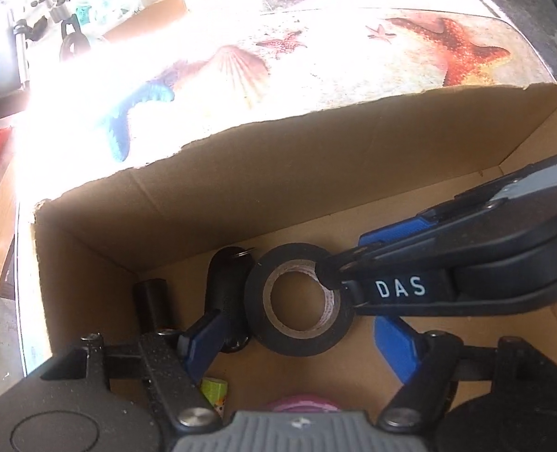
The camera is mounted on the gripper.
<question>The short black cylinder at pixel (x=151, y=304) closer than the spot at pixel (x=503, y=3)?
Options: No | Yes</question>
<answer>Yes</answer>
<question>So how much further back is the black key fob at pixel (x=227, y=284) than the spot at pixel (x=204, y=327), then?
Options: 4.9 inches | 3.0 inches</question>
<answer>3.0 inches</answer>
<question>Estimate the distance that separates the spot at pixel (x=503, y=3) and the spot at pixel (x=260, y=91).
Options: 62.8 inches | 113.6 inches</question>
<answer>62.8 inches</answer>
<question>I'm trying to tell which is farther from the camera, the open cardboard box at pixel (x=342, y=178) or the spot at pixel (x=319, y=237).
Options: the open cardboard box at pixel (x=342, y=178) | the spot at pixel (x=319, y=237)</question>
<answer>the spot at pixel (x=319, y=237)</answer>
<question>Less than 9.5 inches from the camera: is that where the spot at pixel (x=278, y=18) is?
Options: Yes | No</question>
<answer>No</answer>
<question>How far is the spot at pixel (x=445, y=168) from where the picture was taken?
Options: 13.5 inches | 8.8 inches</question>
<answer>8.8 inches</answer>
